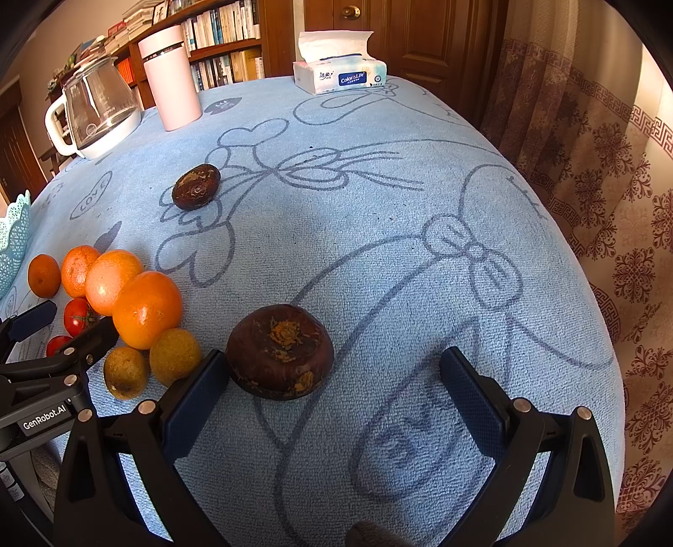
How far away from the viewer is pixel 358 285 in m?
0.13

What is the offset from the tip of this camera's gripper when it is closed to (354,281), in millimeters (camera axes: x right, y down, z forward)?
(9, -34, 2)

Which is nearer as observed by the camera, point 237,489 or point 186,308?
point 237,489

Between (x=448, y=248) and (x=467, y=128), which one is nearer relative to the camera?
(x=448, y=248)

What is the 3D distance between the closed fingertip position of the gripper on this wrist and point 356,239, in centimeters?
6.2

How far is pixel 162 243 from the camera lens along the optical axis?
14.9 cm

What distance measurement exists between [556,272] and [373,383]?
151 millimetres

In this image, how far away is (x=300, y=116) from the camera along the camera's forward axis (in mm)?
249

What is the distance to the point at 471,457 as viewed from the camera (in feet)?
0.26

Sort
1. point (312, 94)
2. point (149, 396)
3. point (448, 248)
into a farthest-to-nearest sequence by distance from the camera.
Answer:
point (312, 94) → point (448, 248) → point (149, 396)

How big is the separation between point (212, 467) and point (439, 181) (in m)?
0.23

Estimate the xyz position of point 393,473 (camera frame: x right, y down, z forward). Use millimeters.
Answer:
(23, 77, 78)

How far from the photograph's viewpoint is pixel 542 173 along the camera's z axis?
537 millimetres

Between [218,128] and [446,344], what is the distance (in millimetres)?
317

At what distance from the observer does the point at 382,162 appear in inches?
7.70

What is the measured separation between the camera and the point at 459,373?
86 millimetres

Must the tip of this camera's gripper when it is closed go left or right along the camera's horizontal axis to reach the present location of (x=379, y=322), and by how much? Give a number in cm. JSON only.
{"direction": "right", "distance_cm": 2.0}

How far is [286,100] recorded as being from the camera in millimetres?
289

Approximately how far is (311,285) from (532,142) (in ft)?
2.53

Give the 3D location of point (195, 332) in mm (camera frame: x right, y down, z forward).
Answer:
(-69, 28, 115)

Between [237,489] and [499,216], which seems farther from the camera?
[499,216]

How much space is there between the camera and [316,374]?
0.09 meters

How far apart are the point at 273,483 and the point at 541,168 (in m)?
0.87

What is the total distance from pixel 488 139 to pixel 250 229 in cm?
91.5

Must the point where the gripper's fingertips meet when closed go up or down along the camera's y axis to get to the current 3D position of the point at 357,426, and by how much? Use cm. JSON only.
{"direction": "down", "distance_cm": 2.3}

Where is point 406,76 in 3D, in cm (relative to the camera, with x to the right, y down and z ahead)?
(29.3, -81.8, 79.0)

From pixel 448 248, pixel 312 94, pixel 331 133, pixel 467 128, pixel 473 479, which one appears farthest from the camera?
pixel 312 94
